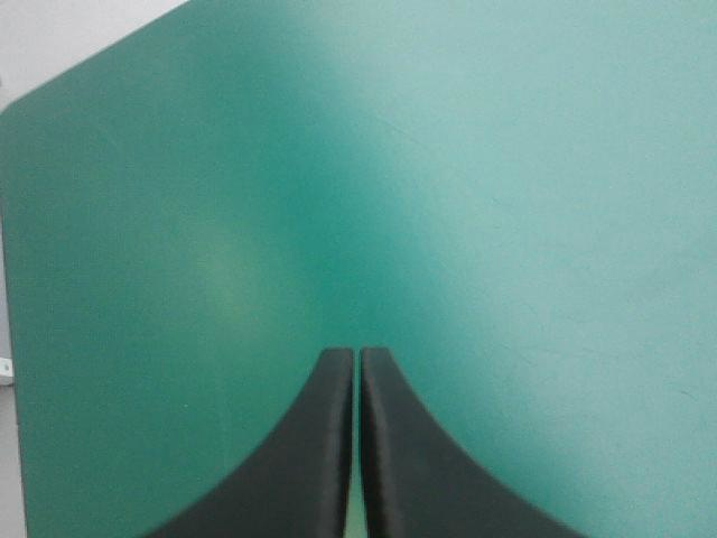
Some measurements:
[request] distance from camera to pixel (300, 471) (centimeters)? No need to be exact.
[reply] About 7 cm.
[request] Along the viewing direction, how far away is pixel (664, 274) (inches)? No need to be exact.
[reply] 15 in or so.
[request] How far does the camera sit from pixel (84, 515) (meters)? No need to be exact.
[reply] 0.45 m, roughly.
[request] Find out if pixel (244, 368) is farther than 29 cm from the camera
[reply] yep
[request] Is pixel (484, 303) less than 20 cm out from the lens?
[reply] nope
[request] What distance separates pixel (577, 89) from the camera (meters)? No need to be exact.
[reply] 0.45 m.
